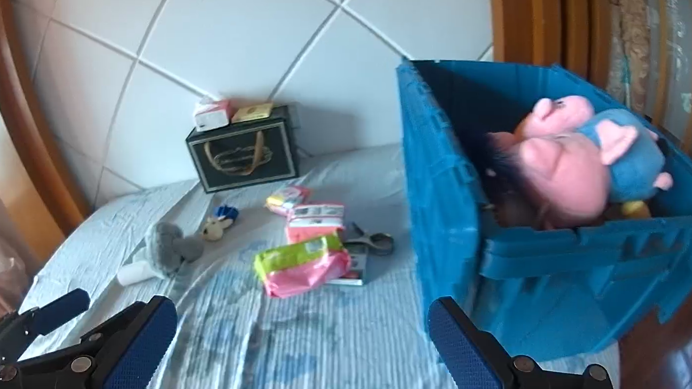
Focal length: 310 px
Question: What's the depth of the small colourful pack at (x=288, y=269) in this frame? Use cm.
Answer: Its depth is about 49.4 centimeters.

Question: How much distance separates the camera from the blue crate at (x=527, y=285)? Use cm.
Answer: That's 17.7 centimeters.

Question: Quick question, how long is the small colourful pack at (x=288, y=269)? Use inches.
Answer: It's 6.0 inches long.

